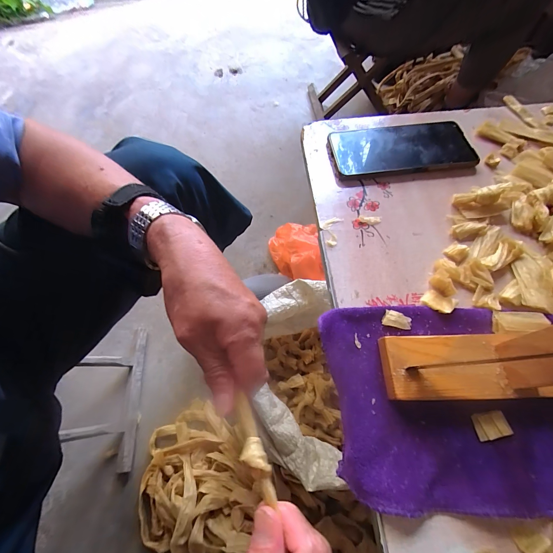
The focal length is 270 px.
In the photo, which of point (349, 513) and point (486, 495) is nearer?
point (486, 495)

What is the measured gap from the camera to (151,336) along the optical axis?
0.728m

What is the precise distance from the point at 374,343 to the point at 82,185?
0.942 ft

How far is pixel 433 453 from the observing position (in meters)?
0.191

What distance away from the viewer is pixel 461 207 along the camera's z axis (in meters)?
0.289

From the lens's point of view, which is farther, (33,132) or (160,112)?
(160,112)

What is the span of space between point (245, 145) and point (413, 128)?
31.27 inches

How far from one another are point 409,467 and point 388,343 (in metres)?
0.083

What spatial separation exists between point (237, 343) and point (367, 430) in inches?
4.58

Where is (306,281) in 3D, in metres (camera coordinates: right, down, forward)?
(0.051, 0.008, 0.465)

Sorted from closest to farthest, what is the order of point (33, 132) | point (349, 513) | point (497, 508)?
point (497, 508) → point (33, 132) → point (349, 513)

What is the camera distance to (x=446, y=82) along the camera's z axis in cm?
97.8

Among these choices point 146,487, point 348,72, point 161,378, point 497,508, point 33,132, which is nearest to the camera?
point 497,508

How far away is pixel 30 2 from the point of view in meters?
1.510

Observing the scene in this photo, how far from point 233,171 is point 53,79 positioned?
98.5 centimetres

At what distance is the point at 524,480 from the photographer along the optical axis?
0.600 feet

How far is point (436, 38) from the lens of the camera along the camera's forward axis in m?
0.840

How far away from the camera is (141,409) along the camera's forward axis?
2.141ft

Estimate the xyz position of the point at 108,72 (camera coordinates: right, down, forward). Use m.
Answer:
(-0.784, -0.952, 1.254)

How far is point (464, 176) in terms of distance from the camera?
31.7 cm

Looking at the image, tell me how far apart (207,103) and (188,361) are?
1.005 meters

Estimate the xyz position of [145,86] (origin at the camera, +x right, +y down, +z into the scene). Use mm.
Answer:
(-561, -810, 1150)

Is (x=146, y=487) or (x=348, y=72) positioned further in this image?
(x=348, y=72)
